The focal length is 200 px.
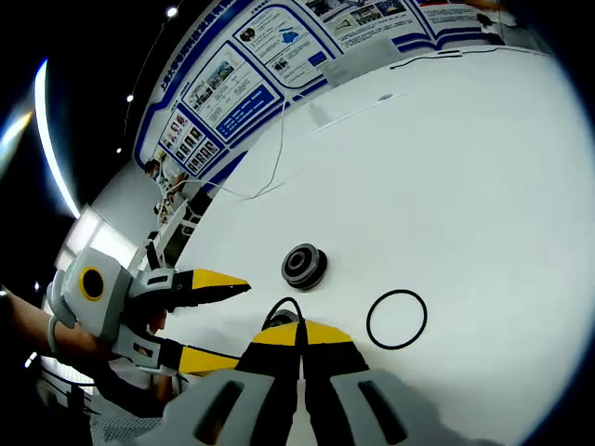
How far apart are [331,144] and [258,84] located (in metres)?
2.095

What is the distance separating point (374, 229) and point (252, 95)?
239.8 centimetres

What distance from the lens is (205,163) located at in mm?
2884

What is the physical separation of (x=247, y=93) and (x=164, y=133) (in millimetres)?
1796

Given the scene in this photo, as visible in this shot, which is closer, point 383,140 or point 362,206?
point 362,206

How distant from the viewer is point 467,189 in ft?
0.417

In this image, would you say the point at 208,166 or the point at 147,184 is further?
the point at 147,184

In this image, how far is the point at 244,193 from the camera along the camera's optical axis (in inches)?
19.29

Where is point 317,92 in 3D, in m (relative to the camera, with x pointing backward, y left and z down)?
(-1.759, -0.178, -1.498)

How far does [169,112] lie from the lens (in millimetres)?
2103

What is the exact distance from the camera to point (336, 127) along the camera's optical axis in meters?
0.403

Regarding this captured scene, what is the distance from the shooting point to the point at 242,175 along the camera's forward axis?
654 millimetres

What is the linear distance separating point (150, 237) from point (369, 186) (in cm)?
341.8

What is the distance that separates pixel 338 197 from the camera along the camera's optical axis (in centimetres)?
23.7

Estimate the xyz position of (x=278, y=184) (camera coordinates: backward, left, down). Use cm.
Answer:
(-38.5, 4.6, -9.0)

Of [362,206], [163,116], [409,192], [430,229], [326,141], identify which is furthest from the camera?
[163,116]

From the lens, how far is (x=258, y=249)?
27.8 centimetres
